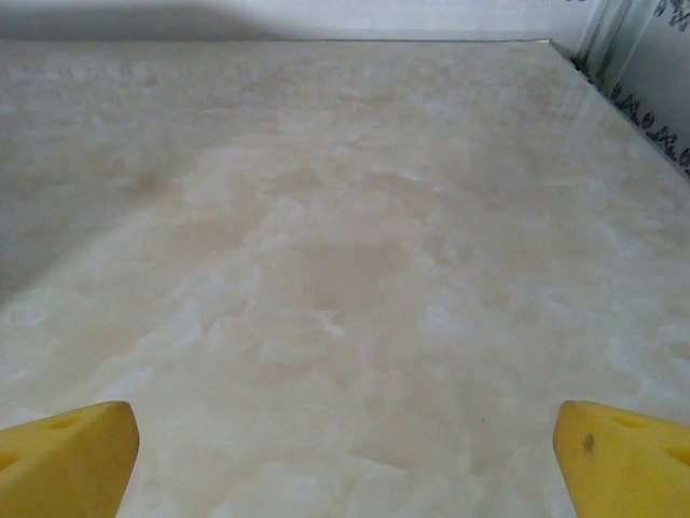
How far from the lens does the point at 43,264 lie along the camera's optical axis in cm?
20.8

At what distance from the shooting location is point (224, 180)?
257 mm

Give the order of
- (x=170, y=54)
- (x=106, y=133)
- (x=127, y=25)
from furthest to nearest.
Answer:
(x=127, y=25) > (x=170, y=54) > (x=106, y=133)

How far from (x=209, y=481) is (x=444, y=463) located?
0.083 m

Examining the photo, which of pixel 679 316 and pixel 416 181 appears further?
pixel 416 181

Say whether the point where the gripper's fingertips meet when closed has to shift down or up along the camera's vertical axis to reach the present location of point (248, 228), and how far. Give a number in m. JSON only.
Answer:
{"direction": "up", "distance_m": 0.054}

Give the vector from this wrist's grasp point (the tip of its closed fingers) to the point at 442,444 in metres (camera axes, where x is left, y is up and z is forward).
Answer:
(-0.036, -0.032, 0.064)

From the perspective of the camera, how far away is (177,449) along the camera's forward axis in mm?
152

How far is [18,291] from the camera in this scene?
196mm

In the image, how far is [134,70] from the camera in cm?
35.1

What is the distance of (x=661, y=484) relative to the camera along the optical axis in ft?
0.214

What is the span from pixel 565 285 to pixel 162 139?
262mm

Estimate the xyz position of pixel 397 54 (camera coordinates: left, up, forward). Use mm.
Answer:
(-48, 193, 389)

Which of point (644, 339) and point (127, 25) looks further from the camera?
point (127, 25)

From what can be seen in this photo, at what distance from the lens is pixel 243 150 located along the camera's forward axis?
27.9 cm

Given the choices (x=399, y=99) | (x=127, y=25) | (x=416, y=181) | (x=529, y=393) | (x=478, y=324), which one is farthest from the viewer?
(x=127, y=25)

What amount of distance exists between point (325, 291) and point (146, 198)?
0.124m

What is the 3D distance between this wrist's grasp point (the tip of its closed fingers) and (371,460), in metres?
0.070

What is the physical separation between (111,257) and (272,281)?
84 millimetres

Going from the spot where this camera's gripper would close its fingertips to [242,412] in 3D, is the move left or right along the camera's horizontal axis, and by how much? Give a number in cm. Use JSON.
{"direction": "left", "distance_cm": 4.0}

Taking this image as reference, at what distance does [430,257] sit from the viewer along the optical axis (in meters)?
0.221

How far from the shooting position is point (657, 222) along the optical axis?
24.6 cm

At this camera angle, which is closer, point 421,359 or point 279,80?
point 421,359

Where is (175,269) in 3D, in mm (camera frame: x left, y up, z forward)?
(84, -3, 209)

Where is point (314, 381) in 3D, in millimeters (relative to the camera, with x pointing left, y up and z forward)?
(13, -48, 172)

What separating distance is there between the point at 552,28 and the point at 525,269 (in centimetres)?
34.1
